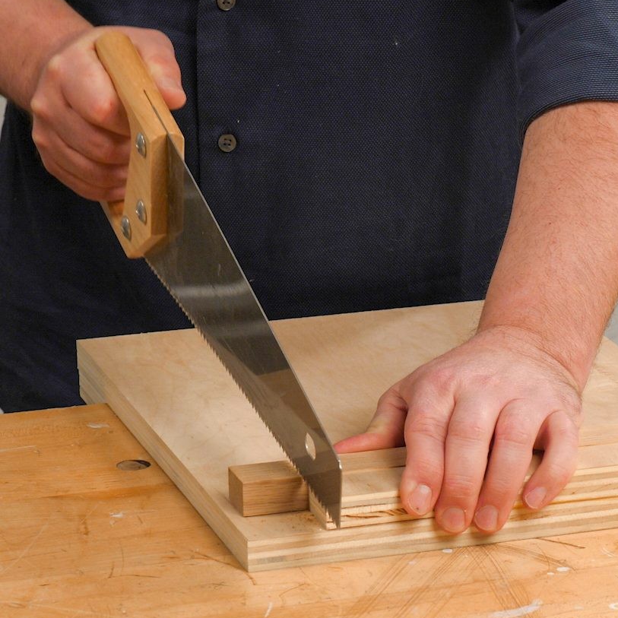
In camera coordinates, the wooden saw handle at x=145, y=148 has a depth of 42 in.
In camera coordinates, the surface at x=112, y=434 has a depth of 46 in.
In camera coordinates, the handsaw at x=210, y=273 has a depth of 42 in.
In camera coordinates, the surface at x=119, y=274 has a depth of 56 in.
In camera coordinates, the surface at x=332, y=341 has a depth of 50 in.
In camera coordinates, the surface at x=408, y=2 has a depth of 53 in.
